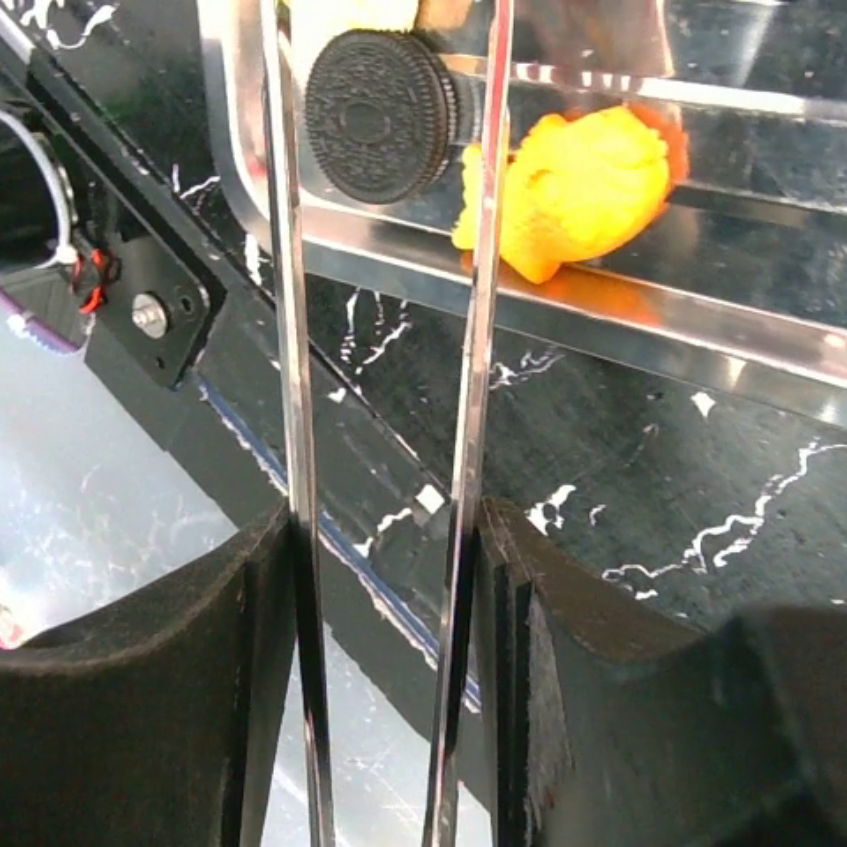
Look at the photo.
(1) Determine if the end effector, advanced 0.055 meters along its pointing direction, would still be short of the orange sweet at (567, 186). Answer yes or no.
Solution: yes
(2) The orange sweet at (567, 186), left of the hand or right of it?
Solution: right
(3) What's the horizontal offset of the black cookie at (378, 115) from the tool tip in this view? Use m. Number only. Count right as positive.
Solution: -0.003
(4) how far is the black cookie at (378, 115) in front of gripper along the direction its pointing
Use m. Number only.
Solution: 0.104
